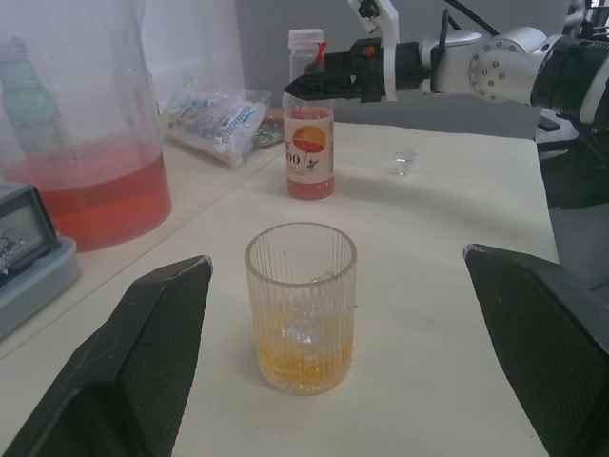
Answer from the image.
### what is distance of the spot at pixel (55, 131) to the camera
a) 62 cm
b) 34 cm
b)

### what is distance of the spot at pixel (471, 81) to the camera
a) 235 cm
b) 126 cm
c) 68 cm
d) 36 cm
d)

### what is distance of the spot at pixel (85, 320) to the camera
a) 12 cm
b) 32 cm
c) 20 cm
b)

